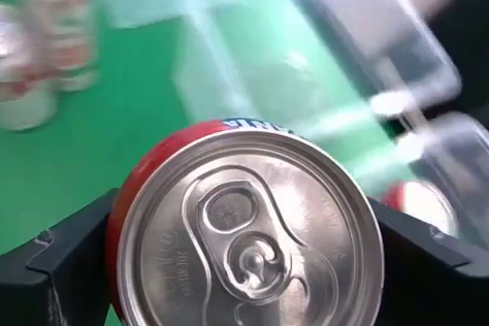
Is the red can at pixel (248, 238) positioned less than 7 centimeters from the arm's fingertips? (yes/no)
yes
